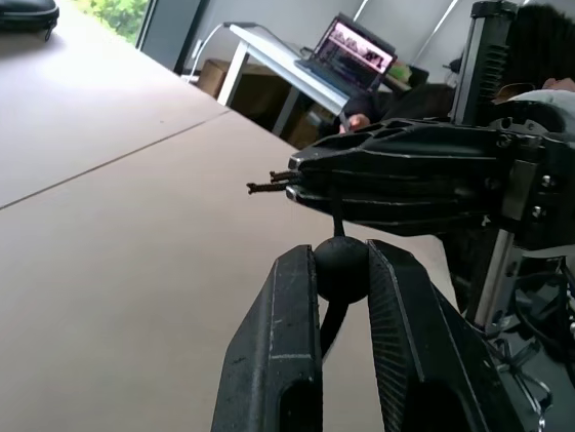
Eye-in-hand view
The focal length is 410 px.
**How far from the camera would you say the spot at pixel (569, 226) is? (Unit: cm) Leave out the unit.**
14.2

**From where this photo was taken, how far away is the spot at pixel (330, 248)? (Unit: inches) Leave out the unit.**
3.9

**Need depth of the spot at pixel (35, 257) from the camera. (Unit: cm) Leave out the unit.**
24.2

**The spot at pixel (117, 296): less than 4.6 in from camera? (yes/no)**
No.

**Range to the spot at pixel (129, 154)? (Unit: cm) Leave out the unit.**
38.9

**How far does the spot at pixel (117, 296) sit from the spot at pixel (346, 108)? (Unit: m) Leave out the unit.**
0.909

